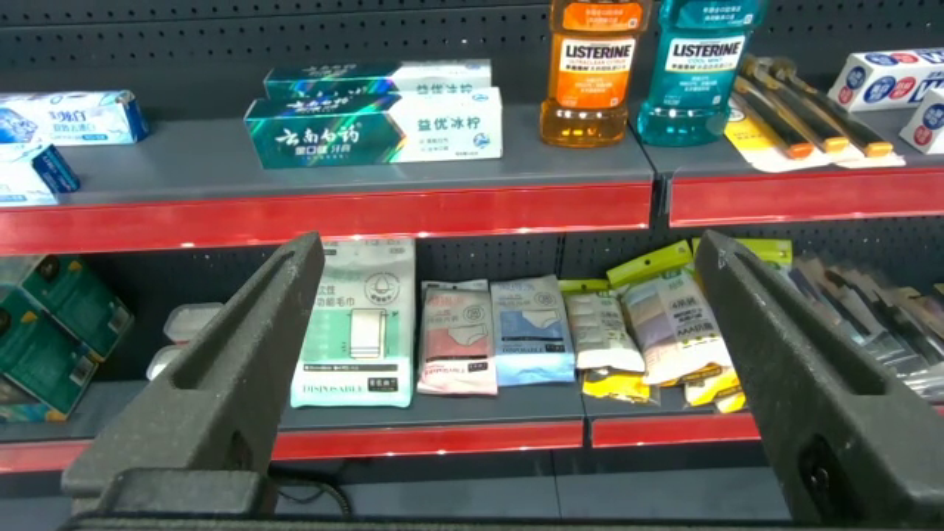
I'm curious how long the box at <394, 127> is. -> 20.4 cm.
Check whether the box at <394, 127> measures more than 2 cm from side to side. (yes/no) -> Yes.
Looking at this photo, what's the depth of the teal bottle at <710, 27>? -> 35.4 cm.
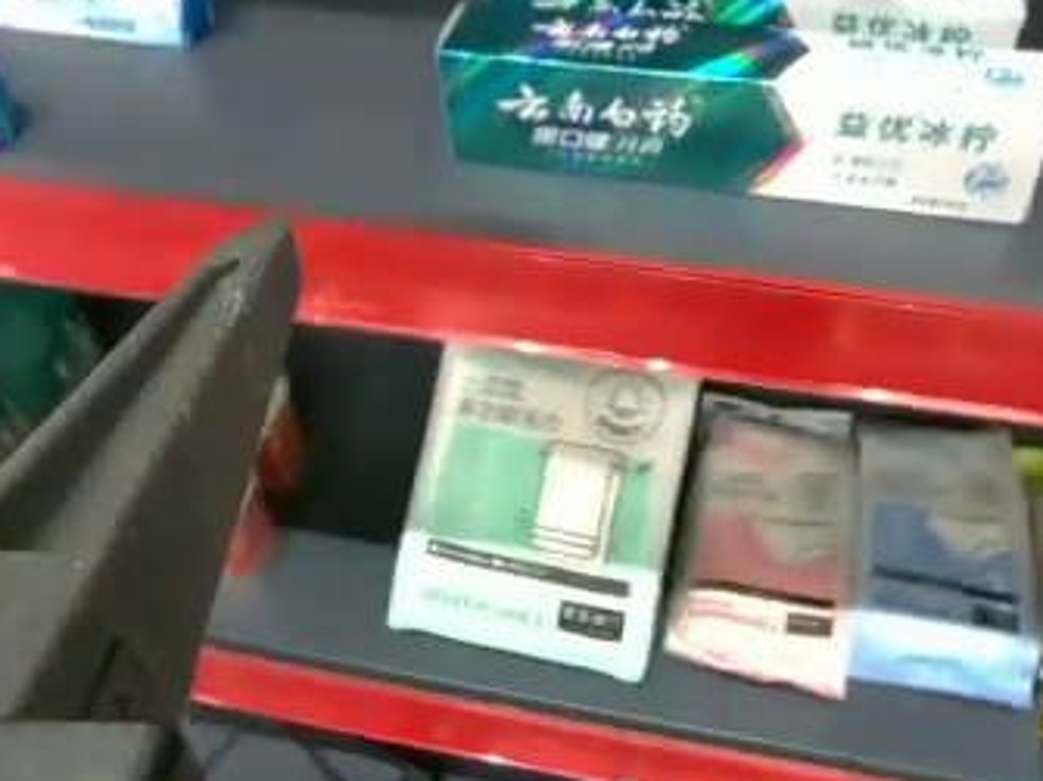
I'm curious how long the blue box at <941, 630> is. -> 18.0 cm.
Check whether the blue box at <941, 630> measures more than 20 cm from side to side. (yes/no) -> No.
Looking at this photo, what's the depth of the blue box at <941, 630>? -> 65.2 cm.
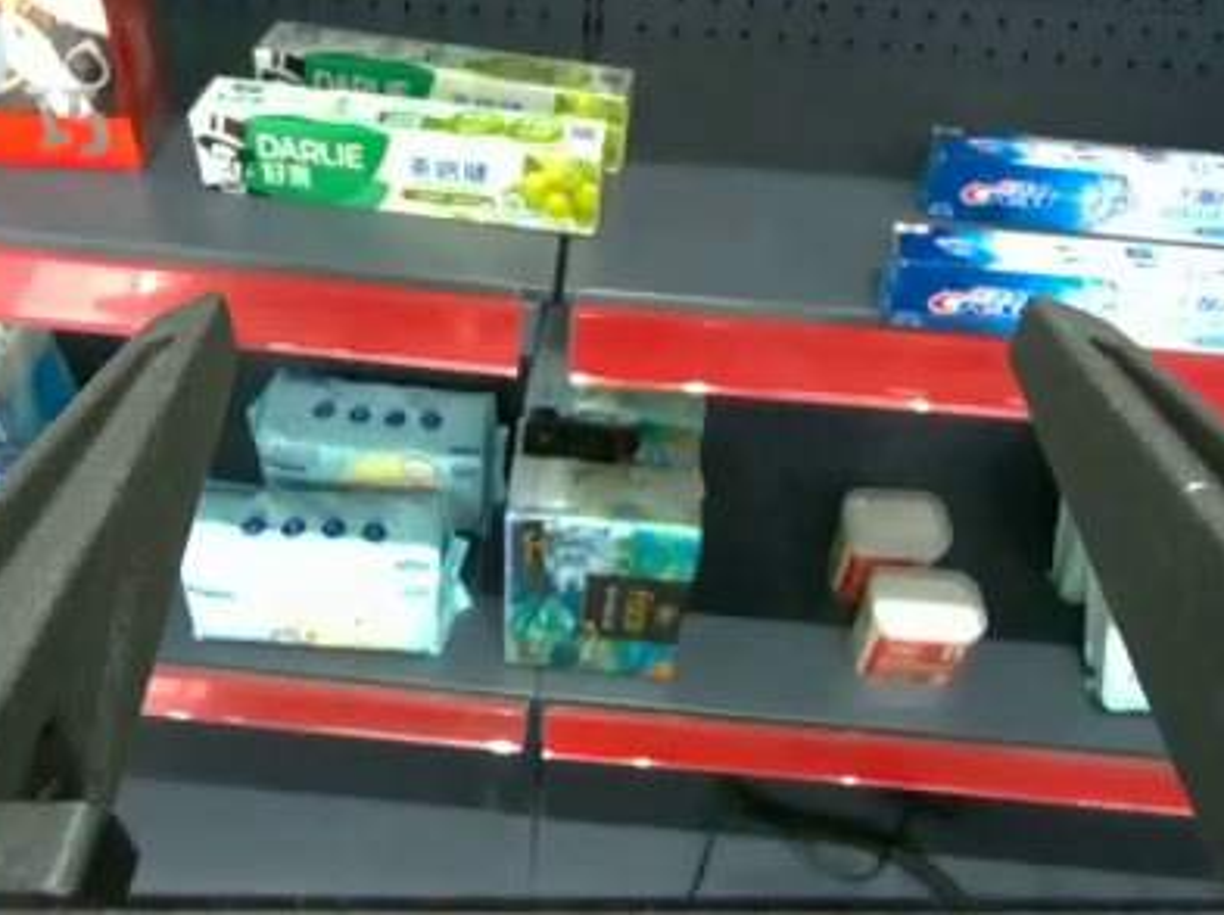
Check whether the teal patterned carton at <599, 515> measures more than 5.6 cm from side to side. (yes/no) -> Yes.
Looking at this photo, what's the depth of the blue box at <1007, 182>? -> 56.7 cm.
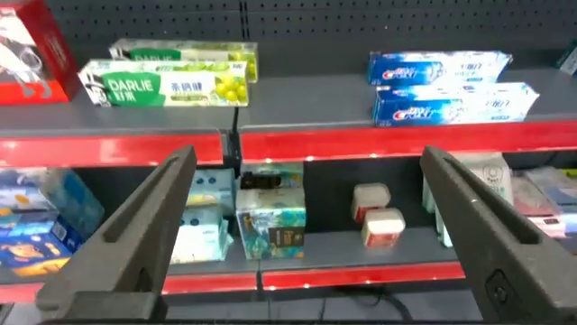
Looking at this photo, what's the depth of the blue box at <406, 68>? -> 44.2 cm.
